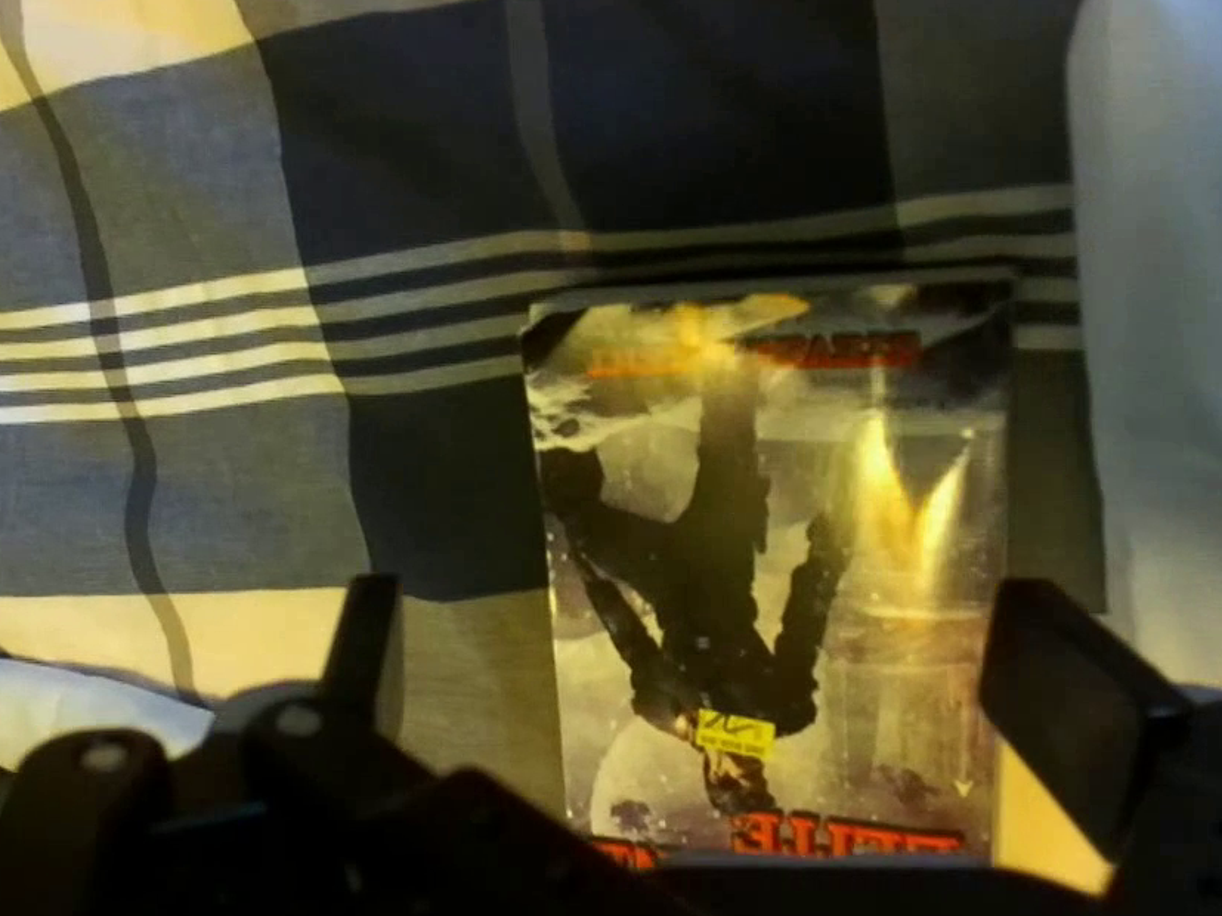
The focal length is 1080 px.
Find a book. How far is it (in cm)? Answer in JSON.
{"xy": [773, 414], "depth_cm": 24.5}
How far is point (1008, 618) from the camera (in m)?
0.154
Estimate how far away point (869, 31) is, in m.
0.233
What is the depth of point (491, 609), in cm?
30.8
